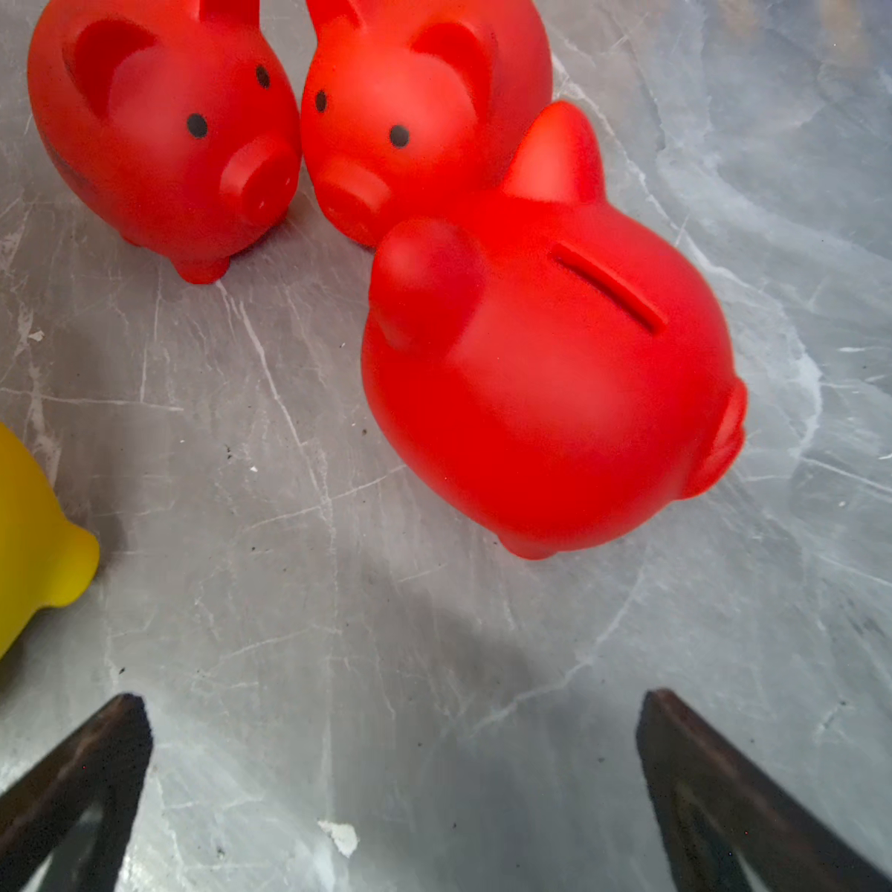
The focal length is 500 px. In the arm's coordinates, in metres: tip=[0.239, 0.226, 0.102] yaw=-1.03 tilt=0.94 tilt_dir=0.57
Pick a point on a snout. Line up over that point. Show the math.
Snout: pixel (262, 172)
Where the gripper would land: (406, 719)
Offset right in the image ≈ -0.058 m
Offset up in the image ≈ 0.187 m
Image right, in the arm's axes = (cos(yaw), sin(yaw)) = (cos(-1.03), sin(-1.03)) = (0.515, -0.857)
Image up, in the arm's axes = (-sin(yaw), cos(yaw)) = (0.857, 0.515)
Move = offset right · image right + offset up · image up = -0.058 · (0.515, -0.857) + 0.187 · (0.857, 0.515) = (0.130, 0.146) m
Target = tip + move = (0.239, 0.226) + (0.130, 0.146) = (0.369, 0.372) m
Length of the move = √(0.130² + 0.146²) = 0.195 m
Lined up to begin with (within 0.02 m)? 0.195 ≥ 0.02, so no
